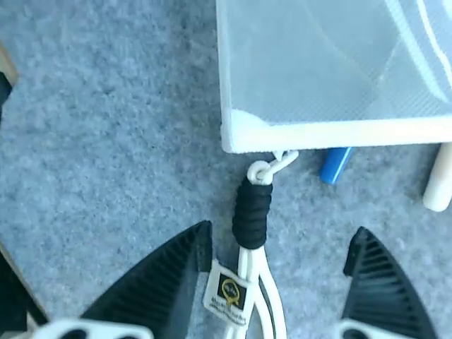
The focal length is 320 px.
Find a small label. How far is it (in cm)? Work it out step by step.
Position in the image: (229, 294)
Edge pixels: (206, 289), (254, 301)
Apparent size = sqrt((254 - 206)^2 + (301 - 289)^2) = 49 px
Physical size ≈ 2.7 cm
Distance from the camera = focal length * physical size / apparent size = 320 * 2.7 / 49 = 17.6 cm
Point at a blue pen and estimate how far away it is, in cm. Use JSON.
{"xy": [337, 157], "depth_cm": 15.0}
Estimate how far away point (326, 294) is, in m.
0.17
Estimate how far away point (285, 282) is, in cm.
17.2
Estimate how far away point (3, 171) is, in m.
0.15
